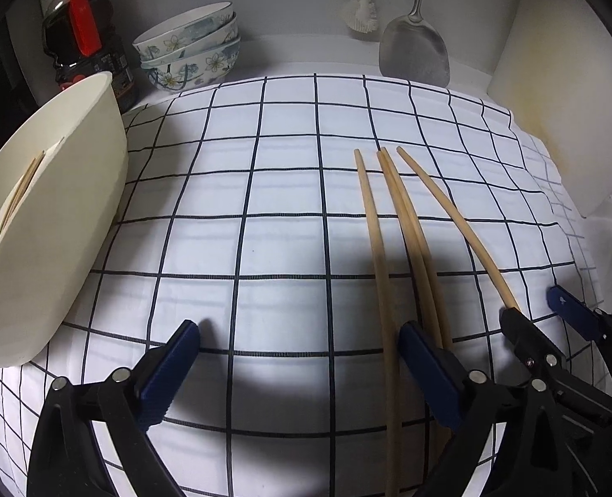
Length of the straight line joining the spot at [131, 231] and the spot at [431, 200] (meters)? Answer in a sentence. Between the spot at [131, 231] and the spot at [431, 200], the distance is 0.204 m.
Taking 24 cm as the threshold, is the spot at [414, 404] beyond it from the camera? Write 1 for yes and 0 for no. 0
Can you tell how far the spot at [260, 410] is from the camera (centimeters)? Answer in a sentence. Looking through the camera, the spot at [260, 410] is about 9.5 cm away.
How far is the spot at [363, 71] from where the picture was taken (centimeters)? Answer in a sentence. Relative to the camera, the spot at [363, 71] sits at a depth of 27.1 cm.
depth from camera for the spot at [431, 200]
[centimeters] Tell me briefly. The depth of the spot at [431, 200] is 15.6 cm.
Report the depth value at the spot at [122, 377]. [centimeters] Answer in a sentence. Relative to the camera, the spot at [122, 377] sits at a depth of 5.9 cm.
